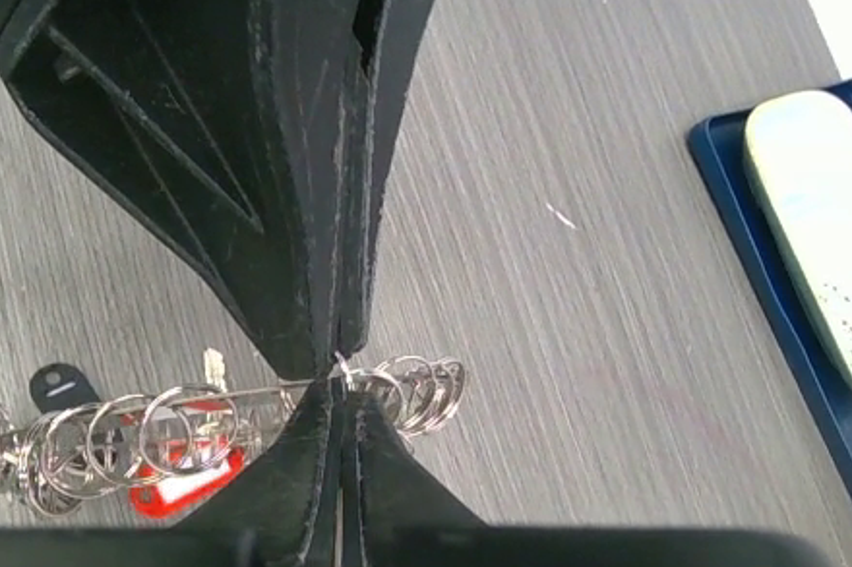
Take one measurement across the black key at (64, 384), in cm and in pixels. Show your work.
True size ≈ 2.2 cm
Edge pixels: (30, 394), (86, 379)
Size in the image = sqrt((86 - 30)^2 + (394 - 379)^2) = 58 px
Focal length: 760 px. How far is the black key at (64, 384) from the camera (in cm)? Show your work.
Distance = focal length * true size / size in the image = 760 * 2.2 / 58 = 28.8 cm
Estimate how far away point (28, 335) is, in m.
0.31
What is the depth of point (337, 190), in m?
0.12
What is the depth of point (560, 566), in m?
0.03
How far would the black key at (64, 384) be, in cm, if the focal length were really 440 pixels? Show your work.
Distance = focal length * true size / size in the image = 440 * 2.2 / 58 = 16.7 cm
